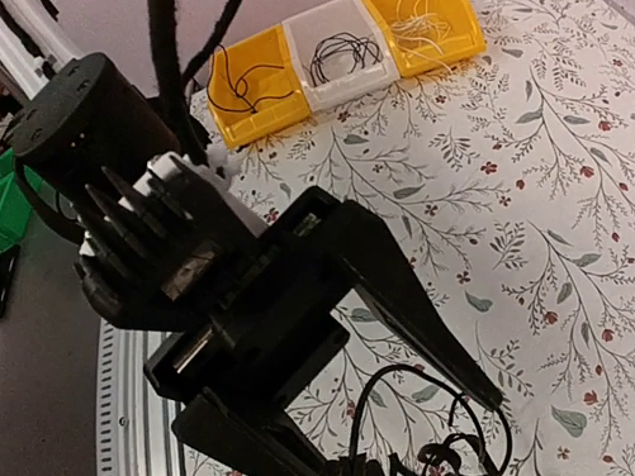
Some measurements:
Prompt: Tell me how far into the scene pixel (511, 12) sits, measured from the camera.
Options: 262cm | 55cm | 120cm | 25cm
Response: 55cm

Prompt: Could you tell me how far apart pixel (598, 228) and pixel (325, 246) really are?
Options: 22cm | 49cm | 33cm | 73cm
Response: 33cm

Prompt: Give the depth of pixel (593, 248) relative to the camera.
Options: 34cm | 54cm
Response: 34cm

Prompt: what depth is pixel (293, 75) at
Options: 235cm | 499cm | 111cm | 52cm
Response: 52cm

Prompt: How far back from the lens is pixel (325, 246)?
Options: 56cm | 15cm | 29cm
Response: 15cm

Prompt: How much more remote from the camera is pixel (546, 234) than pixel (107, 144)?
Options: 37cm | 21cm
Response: 21cm

